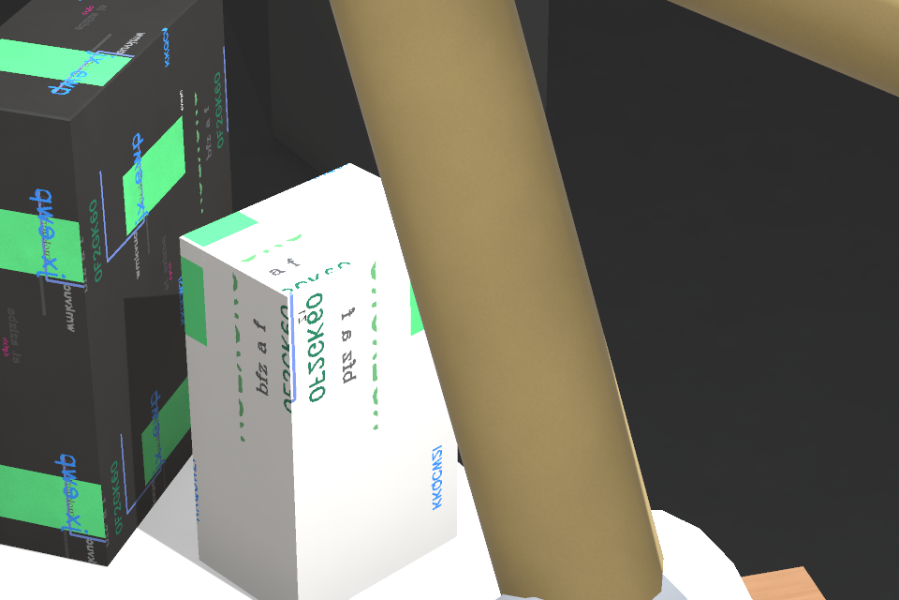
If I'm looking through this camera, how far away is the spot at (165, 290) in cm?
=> roughly 101.4 cm
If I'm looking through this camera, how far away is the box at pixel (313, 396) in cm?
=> roughly 92.3 cm
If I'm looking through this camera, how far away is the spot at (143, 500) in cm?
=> roughly 102.9 cm
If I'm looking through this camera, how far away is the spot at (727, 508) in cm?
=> roughly 207.8 cm
